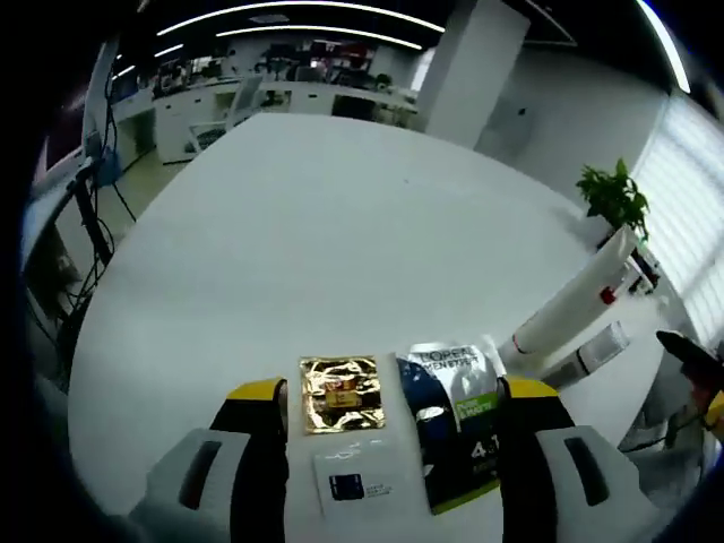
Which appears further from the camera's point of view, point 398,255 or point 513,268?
point 513,268

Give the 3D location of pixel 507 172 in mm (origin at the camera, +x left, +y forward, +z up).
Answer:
(-560, 920, 488)

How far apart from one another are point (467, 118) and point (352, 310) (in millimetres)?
2851

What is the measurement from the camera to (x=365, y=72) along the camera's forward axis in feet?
8.45

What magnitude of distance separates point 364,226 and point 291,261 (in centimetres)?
11.7

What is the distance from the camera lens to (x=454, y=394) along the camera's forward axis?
18.9 cm

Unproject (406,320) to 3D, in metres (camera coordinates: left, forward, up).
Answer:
(-0.021, 0.237, -0.042)

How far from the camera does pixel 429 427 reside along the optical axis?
165 millimetres

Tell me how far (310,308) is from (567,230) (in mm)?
880

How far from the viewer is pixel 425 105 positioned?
2130mm

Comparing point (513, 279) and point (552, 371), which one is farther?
point (513, 279)

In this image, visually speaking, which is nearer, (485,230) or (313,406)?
(313,406)

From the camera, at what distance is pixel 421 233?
347 mm

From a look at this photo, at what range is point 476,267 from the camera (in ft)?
1.08

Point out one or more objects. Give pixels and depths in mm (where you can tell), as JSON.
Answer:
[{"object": "white bottles", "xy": [572, 306], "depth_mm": 153}, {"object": "round white table", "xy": [338, 214], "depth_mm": 326}, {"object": "potted plant", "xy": [617, 197]}, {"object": "blue-green sachet", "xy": [457, 436], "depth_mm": 163}, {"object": "gold sachet", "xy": [338, 394], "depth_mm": 171}, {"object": "white sachet", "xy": [358, 481], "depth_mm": 126}]

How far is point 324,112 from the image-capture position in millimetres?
1666

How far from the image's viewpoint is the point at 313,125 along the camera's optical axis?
2.106 feet

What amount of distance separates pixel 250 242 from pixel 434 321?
22.8 cm
